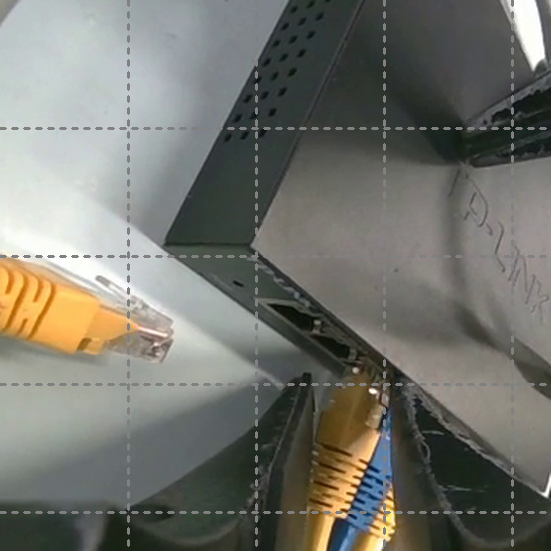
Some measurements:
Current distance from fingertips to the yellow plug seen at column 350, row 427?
The Euclidean distance from the gripper fingertips to the yellow plug seen at column 350, row 427 is 1.4 cm.
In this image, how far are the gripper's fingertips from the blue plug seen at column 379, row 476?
Straight-line range from the fingertips to the blue plug seen at column 379, row 476: 3.0 cm.
